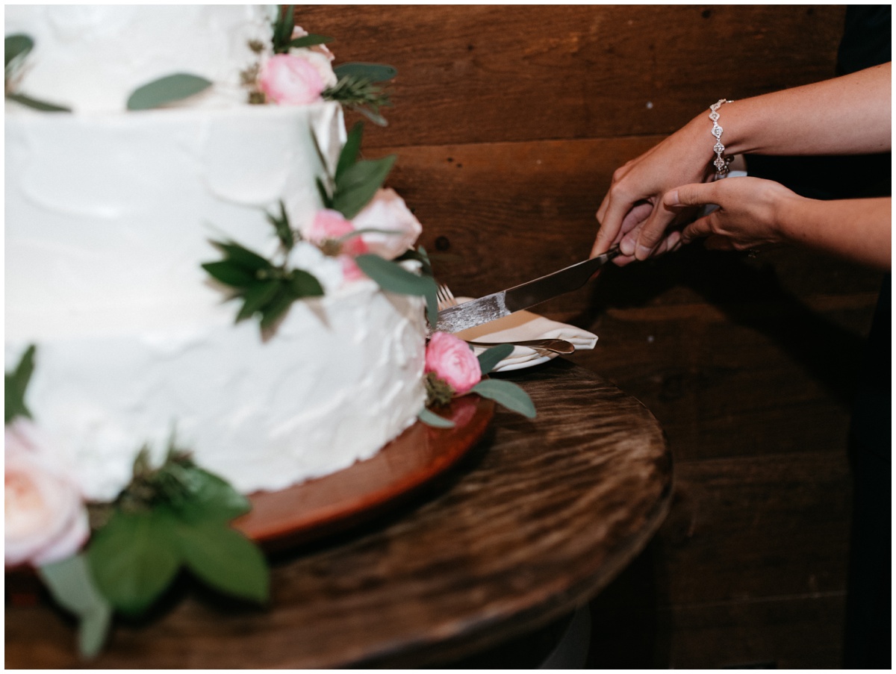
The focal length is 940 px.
- What's the distance to the silver bracelet from the camera position? Give it in centimetres.
= 82.3
- What depth does the camera see the folded napkin at (525,331) at? Give it in centimetres.
= 84.9
- Estimate how far from the lens the silver cake knife is. Give it in centimetres.
= 81.0
- The spot at pixel (309,120) is it farther from camera than the spot at pixel (417,118)? True or false?
= false
- Can you tell how far the spot at pixel (677,560) is from the camera? Give it in centimetres.
= 111.4
- please estimate depth for the spot at pixel (327,194)
Give it in centimetres.
= 61.6
- What is the true 3D distance from the spot at pixel (417,118) to the silver bracelet at (717,135)? Give it in centimetres.
= 30.3
